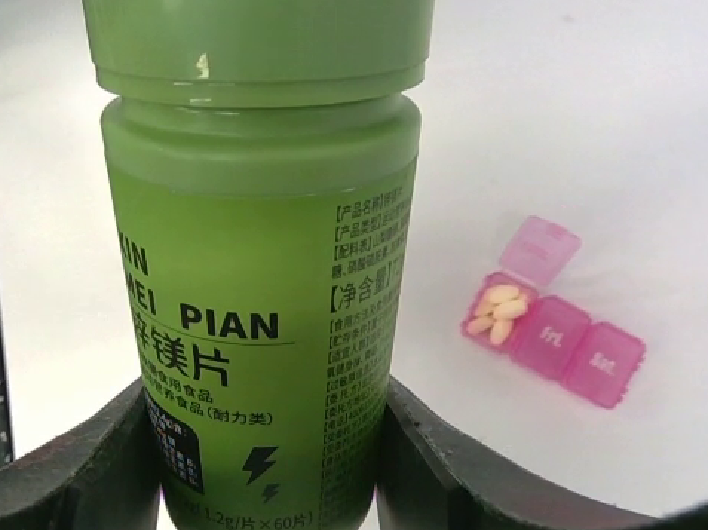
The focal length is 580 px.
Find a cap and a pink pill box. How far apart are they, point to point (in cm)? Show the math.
Cap: pixel (220, 27), depth ≈ 6.2 cm
Pink pill box: pixel (592, 358), depth ≈ 29.2 cm
Gap in the image plane ≈ 17.1 cm
Depth gap = 29.2 − 6.2 = 23.0 cm
Straight-line distance = √(gap in the image plane² + depth gap²) = √(17.1² + 23.0²) = 28.7 cm
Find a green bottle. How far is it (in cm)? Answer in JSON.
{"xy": [263, 128], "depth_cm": 6.9}
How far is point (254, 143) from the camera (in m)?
0.069
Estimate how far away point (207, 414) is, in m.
0.094
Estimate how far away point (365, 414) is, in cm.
10.5
